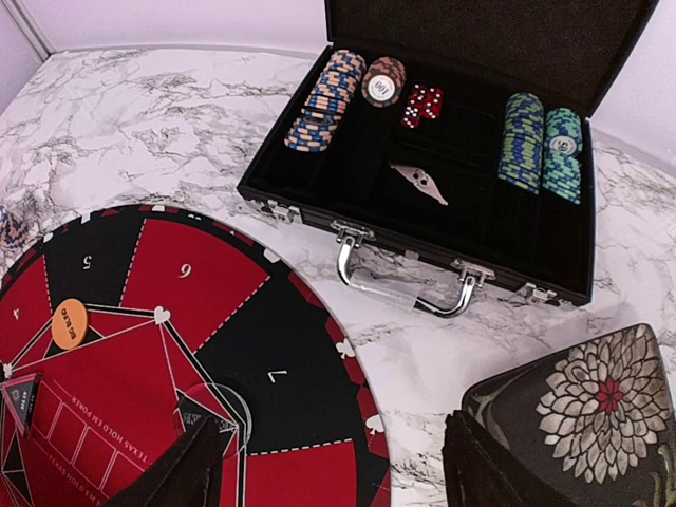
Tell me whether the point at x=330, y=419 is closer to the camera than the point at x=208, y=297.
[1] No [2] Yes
2
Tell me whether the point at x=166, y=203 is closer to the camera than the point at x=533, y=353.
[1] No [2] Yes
1
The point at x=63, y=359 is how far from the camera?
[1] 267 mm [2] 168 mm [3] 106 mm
1
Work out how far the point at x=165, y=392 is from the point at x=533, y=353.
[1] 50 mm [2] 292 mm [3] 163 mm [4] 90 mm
2
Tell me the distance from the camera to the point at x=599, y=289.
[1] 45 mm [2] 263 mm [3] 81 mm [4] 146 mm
2
